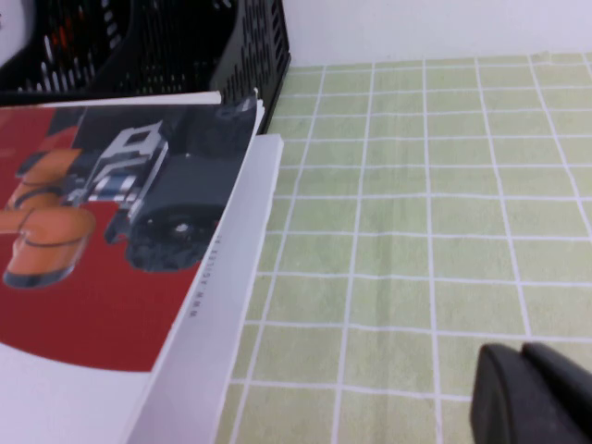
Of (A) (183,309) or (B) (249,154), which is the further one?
(B) (249,154)

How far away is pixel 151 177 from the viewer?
9.89 inches

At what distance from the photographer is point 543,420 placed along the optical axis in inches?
3.22

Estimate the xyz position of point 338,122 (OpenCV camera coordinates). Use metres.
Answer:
(0.042, -0.091, 0.479)

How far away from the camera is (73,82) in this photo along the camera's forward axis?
47.8 centimetres

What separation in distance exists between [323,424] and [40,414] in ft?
0.47

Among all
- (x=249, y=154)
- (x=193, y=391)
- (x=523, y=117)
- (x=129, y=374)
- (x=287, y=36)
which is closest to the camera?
(x=129, y=374)

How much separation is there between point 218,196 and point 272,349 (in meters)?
0.11

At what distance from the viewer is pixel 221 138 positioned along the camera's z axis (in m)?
0.27

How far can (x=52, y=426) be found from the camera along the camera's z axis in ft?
0.54

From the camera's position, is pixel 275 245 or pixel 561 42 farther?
pixel 561 42

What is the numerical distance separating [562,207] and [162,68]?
12.44 inches

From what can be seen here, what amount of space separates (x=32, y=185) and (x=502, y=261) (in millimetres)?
261

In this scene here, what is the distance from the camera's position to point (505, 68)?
0.51m

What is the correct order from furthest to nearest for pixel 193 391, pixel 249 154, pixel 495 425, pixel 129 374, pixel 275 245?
pixel 275 245 > pixel 249 154 > pixel 193 391 > pixel 129 374 > pixel 495 425

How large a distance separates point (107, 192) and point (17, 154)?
67 millimetres

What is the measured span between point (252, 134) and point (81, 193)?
0.271 ft

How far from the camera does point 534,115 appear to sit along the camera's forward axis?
45.3 cm

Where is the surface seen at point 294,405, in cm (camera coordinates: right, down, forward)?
(0.3, 8.8, 27.9)

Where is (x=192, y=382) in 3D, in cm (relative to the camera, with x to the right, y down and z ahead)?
(-3.6, 5.8, 21.0)

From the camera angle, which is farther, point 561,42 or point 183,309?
point 561,42

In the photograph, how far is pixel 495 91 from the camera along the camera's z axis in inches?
19.21

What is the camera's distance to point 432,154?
42.8cm
